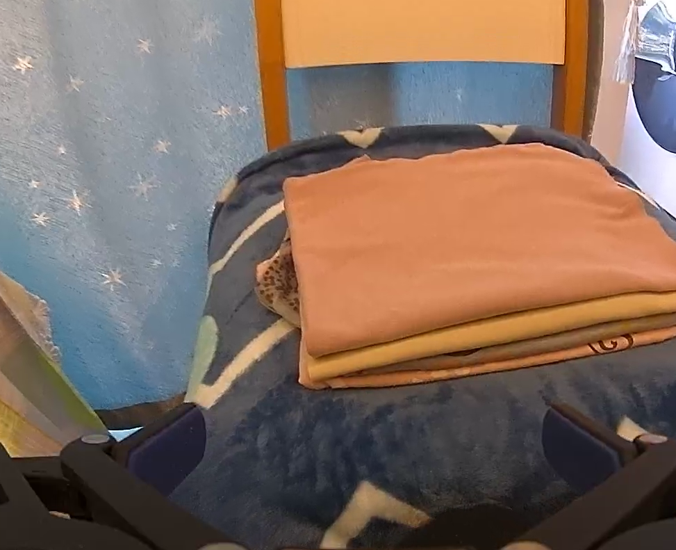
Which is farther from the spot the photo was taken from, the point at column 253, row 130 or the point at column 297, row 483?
the point at column 253, row 130
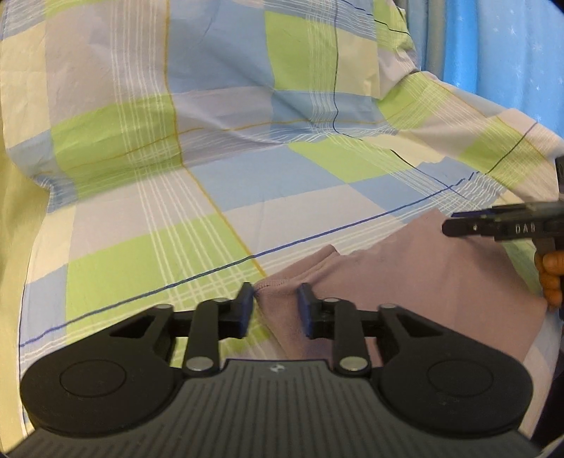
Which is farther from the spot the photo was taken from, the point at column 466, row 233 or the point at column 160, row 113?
the point at column 160, row 113
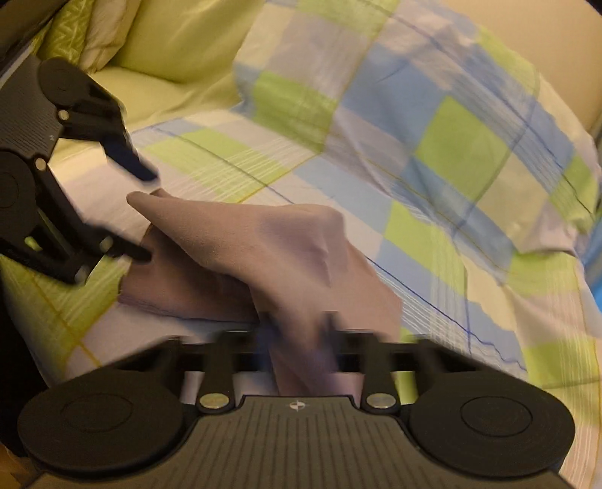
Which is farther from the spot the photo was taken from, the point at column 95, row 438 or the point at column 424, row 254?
the point at column 424, row 254
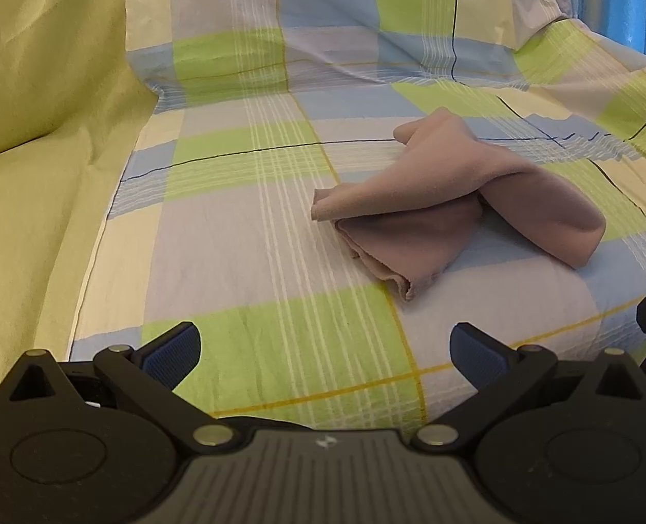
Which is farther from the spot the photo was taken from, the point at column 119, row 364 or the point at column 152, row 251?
the point at column 152, row 251
